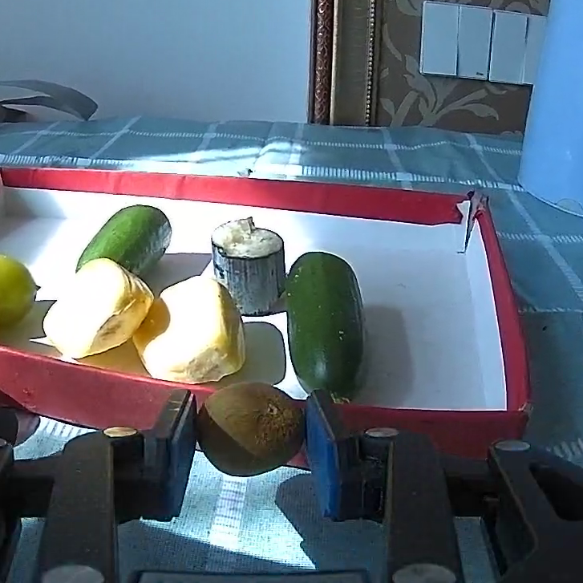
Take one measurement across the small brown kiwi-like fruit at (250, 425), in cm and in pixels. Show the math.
Real size ≈ 2.3 cm
Opposite edges: (250, 382), (250, 475)
Apparent size = 475 − 382 = 93 px
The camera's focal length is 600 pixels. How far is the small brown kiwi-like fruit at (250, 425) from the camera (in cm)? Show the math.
Distance = focal length × real size / apparent size = 600 × 2.3 / 93 = 14.8 cm
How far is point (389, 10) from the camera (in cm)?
64.7
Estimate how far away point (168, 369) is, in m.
0.226
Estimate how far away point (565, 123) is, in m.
0.414
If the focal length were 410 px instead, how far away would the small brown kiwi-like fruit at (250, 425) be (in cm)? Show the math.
Distance = focal length × real size / apparent size = 410 × 2.3 / 93 = 10.1 cm
